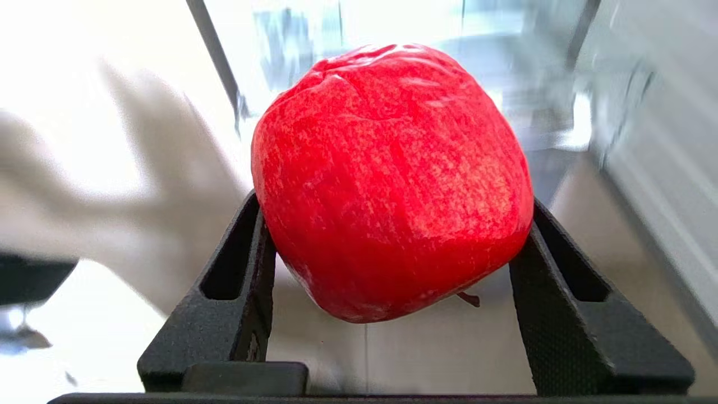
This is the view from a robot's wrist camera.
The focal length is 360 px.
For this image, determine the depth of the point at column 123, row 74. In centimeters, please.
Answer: 60.7 cm.
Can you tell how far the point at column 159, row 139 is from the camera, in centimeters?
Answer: 71.6 cm.
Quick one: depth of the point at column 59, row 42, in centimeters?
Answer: 56.1 cm.
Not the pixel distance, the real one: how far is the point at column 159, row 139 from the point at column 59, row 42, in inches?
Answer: 8.3 in.
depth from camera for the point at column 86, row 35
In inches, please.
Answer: 21.8 in.
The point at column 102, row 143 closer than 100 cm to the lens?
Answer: Yes.
